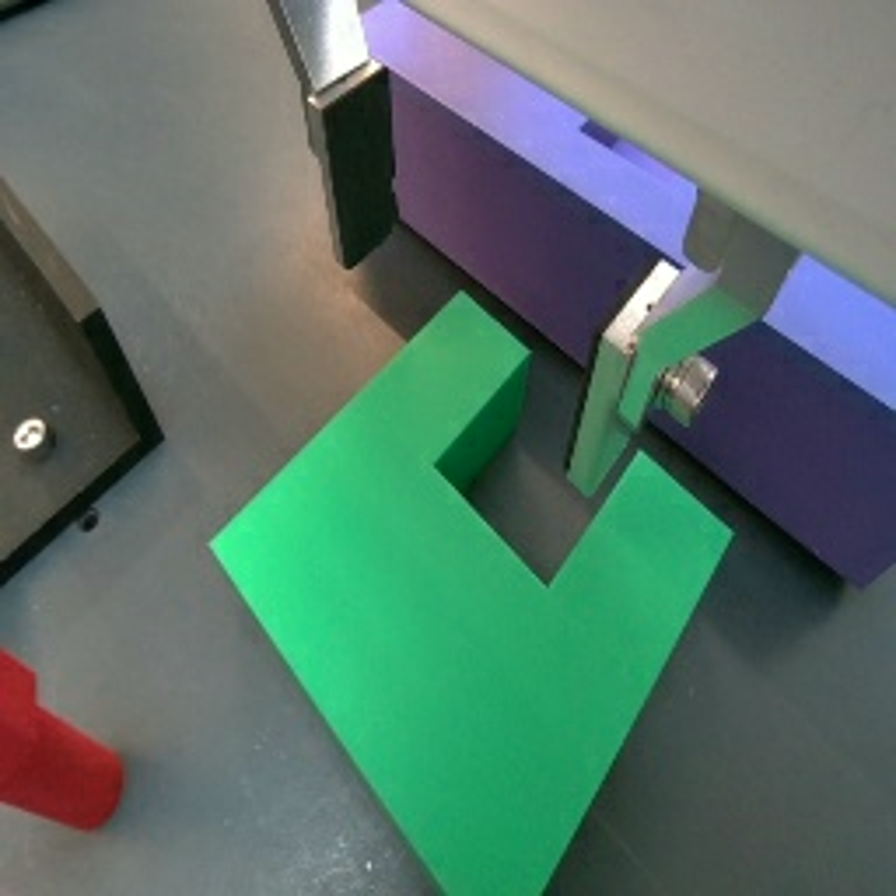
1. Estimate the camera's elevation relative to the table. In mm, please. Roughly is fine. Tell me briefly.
The camera is at 159mm.
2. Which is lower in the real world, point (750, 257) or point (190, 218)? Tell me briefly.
It's point (190, 218).
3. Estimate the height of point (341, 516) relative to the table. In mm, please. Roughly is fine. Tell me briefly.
Its height is 30mm.
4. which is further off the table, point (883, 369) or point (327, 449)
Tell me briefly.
Point (883, 369) is higher.
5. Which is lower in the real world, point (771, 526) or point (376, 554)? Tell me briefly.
Point (771, 526) is lower.
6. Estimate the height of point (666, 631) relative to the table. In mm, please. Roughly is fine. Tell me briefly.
Its height is 30mm.
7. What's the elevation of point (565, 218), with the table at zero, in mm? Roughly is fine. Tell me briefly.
Its height is 45mm.
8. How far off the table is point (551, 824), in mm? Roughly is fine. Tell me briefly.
Its height is 30mm.
